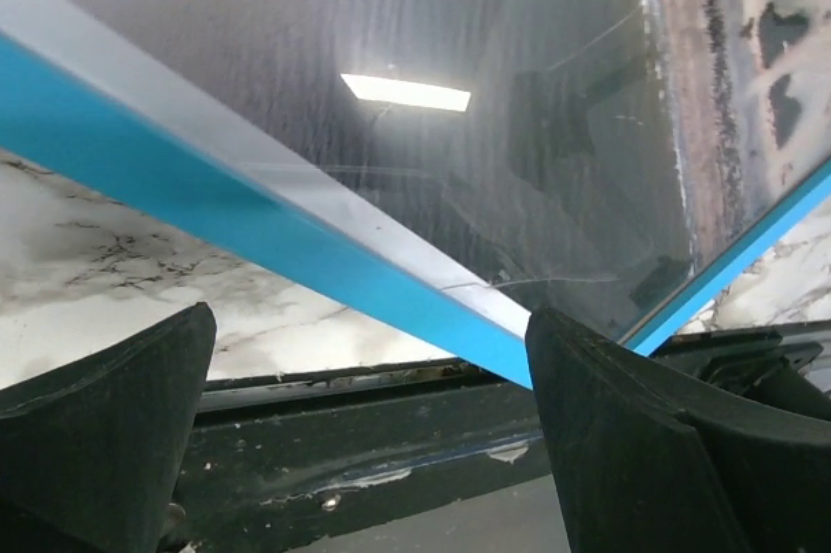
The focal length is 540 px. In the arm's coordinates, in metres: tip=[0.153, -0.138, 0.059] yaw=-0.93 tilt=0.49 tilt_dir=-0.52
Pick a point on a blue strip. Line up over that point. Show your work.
Blue strip: pixel (14, 100)
Going straight down, the gripper lands at: (329, 251)
Offset right in the image ≈ -0.065 m
Offset up in the image ≈ 0.062 m
Image right, in the arm's axes = (cos(yaw), sin(yaw)) = (cos(-0.93), sin(-0.93)) = (0.598, -0.802)
Image up, in the arm's axes = (-sin(yaw), cos(yaw)) = (0.802, 0.598)
Move = offset right · image right + offset up · image up = -0.065 · (0.598, -0.802) + 0.062 · (0.802, 0.598) = (0.011, 0.089) m
Goal = tip + move = (0.153, -0.138) + (0.011, 0.089) = (0.164, -0.049) m
Length of the move = √(0.011² + 0.089²) = 0.090 m
Lined up to begin with (within 0.02 m)? 0.090 ≥ 0.02, so no
